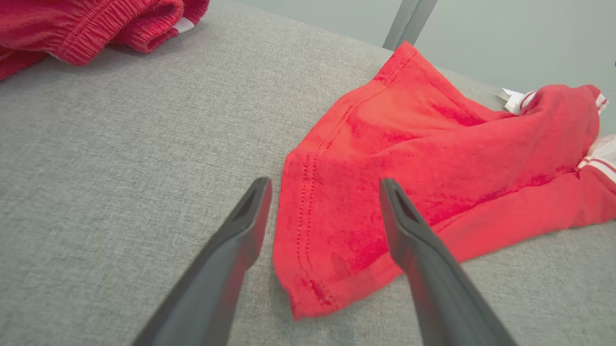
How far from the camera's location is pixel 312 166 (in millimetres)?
163

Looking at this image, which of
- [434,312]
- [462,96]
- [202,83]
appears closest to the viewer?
[434,312]

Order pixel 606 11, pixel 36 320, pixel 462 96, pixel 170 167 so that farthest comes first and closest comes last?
pixel 606 11 > pixel 462 96 > pixel 170 167 > pixel 36 320

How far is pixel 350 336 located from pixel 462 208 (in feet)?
0.356

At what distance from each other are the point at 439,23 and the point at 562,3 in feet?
0.851

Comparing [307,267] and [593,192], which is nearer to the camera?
[307,267]

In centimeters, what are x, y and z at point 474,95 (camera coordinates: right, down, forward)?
(20.3, -9.5, 31.8)

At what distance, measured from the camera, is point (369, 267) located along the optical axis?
142 millimetres

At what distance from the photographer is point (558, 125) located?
0.212 metres

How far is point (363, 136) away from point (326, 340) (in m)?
0.131

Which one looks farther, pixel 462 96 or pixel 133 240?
pixel 462 96

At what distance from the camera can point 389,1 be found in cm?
58.5

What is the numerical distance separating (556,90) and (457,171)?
158 millimetres

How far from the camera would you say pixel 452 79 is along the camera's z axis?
34.0 centimetres

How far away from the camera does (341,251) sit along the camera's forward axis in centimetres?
14.4

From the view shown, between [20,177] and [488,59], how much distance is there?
0.840 metres

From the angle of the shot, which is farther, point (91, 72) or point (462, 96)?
point (462, 96)

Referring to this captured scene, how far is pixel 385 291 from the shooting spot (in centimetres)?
13.8

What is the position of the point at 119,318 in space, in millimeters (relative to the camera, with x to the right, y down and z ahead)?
(-76, 59, 108)

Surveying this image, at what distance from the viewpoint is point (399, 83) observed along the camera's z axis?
253 millimetres

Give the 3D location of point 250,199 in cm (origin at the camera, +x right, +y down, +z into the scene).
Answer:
(-1.9, 0.9, 9.2)

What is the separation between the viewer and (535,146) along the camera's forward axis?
204 millimetres
